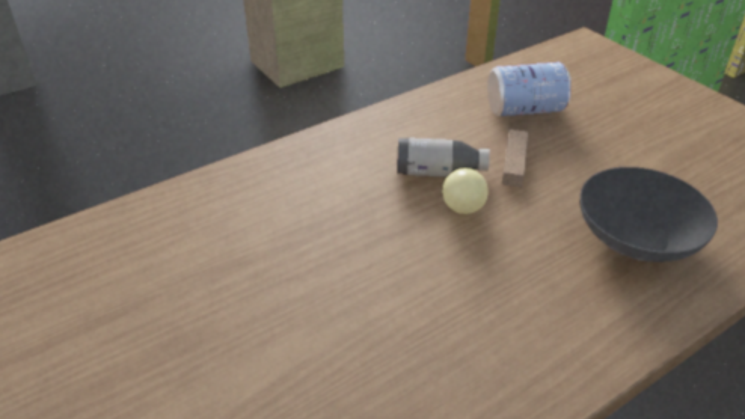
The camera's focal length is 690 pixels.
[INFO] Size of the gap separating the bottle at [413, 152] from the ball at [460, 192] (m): 0.020 m
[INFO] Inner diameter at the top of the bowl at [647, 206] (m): 0.152 m
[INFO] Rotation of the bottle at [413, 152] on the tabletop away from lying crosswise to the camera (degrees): 5 deg
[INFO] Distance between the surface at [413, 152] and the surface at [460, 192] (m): 0.099 m
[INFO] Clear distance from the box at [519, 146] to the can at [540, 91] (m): 0.043 m
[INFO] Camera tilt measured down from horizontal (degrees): 41 deg
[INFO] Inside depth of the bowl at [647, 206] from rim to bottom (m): 0.048 m
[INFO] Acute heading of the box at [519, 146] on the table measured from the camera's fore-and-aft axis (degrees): 13 deg
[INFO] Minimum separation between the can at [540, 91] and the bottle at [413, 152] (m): 0.112 m
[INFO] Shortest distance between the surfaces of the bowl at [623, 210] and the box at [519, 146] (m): 0.086 m
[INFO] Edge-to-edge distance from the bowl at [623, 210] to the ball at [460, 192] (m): 0.111 m
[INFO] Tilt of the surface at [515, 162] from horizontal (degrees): 0 deg
